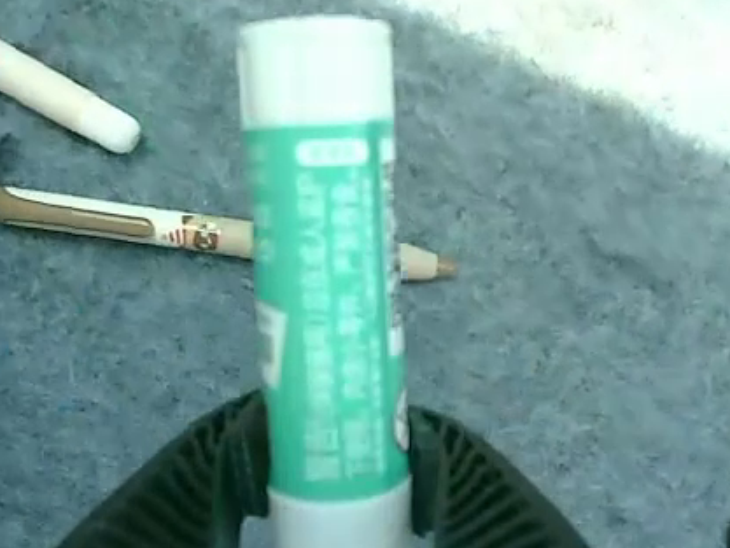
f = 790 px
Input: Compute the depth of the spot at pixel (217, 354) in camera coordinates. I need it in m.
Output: About 0.248 m
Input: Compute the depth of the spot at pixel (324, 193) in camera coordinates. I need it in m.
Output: About 0.107 m
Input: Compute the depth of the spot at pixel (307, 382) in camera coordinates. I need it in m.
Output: About 0.112 m
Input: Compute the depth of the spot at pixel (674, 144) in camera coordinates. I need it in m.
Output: About 0.230 m
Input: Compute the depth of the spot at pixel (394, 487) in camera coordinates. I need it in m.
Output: About 0.117 m
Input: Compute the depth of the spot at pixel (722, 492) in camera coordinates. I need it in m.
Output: About 0.263 m
